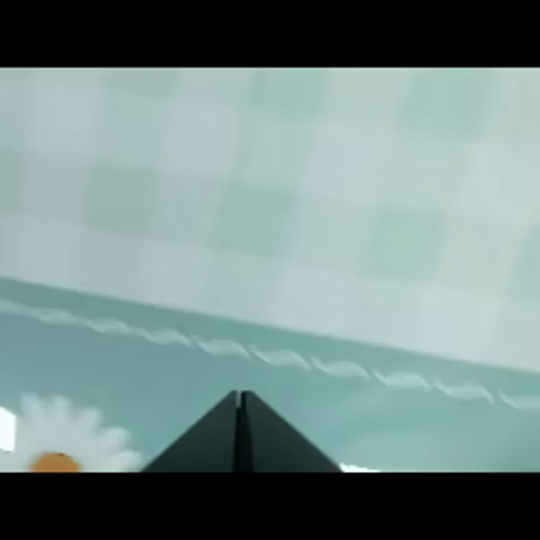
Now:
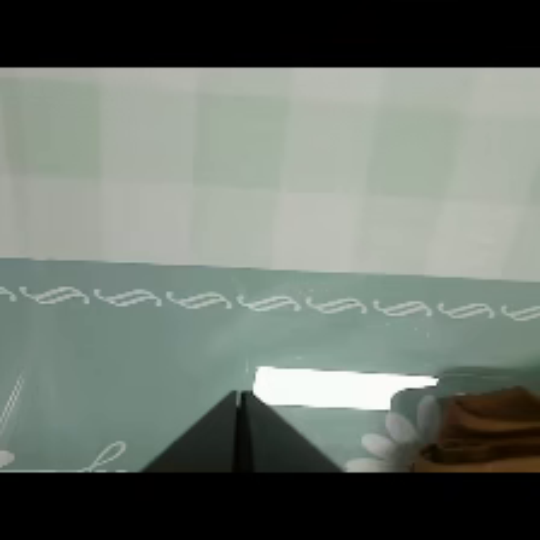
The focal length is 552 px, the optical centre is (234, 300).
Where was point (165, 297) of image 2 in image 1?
[306, 358]
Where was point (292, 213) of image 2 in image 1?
[431, 299]
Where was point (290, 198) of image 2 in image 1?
[431, 286]
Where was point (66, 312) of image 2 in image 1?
[220, 358]
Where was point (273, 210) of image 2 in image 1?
[414, 295]
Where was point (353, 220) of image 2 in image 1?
[488, 313]
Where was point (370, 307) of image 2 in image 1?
[498, 399]
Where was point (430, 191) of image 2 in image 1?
out of view
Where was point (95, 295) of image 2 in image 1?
[247, 347]
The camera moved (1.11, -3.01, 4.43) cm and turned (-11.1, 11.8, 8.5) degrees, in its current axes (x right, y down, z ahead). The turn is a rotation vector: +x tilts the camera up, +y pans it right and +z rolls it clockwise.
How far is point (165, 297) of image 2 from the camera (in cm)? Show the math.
Same point in image 1: (306, 358)
Lens distortion: small
Without the rotation = (306, 358) rotated by (11.1, -11.8, -8.5) degrees = (192, 248)
Parallax in y = 248 - 297 = -49 px
Pixels from centre = 248 - 300 = -52 px
Depth = (focal length × move down - pixels from centre × move ahead) / parallax = (552 × (-3.01) - (-52) × 4.43) / (-49) = (-1661.52 - (-230.36)) / (-49) = -1431.16 / (-49) = 29.2 cm
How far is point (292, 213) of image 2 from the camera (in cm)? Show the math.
Same point in image 1: (431, 299)
Lens distortion: small
Without the rotation = (431, 299) rotated by (11.1, -11.8, -8.5) degrees = (303, 173)
Parallax in y = 173 - 213 = -40 px
Pixels from centre = 173 - 300 = -127 px
Depth = (focal length × move down - pixels from centre × move ahead) / parallax = (552 × (-3.01) - (-127) × 4.43) / (-40) = (-1661.52 - (-562.61)) / (-40) = -1098.91 / (-40) = 27.5 cm
